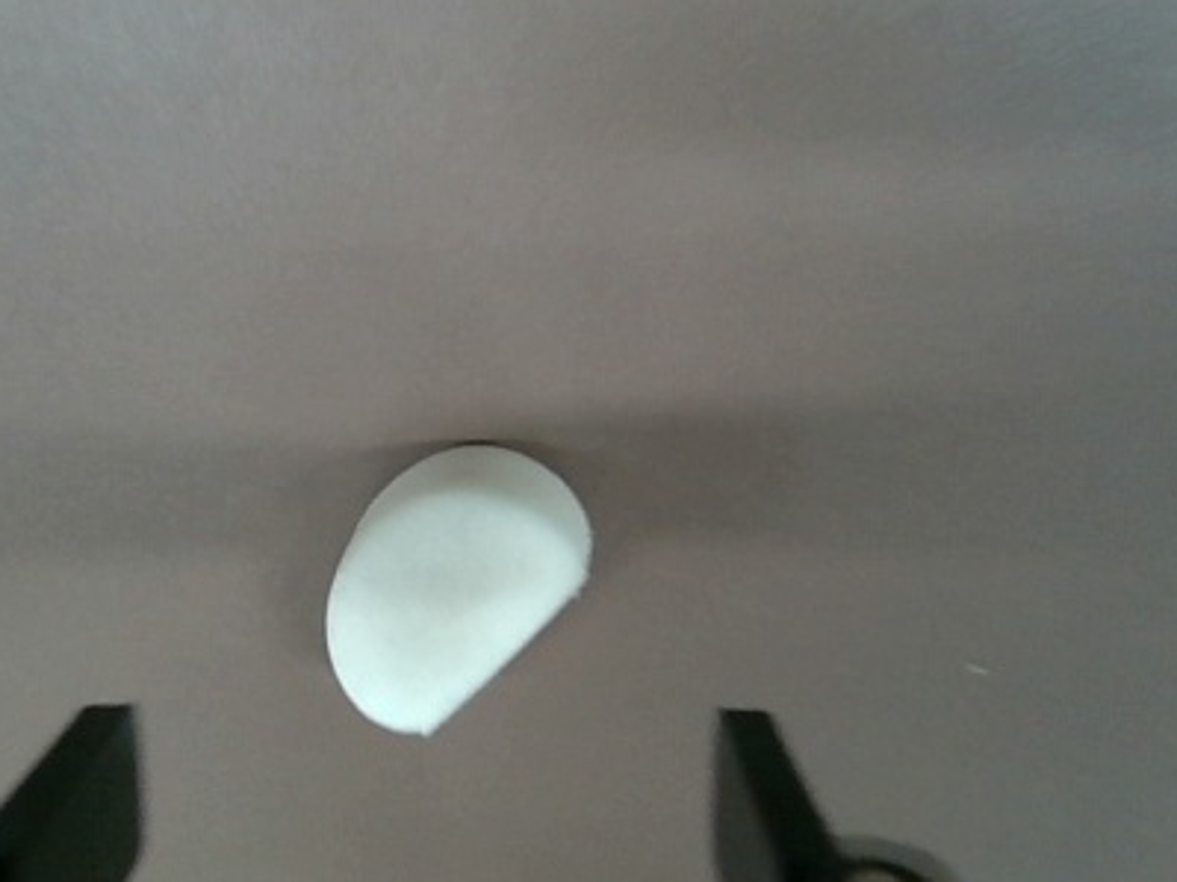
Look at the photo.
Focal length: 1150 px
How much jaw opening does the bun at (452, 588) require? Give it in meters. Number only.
0.065
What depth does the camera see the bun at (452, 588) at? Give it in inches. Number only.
9.6
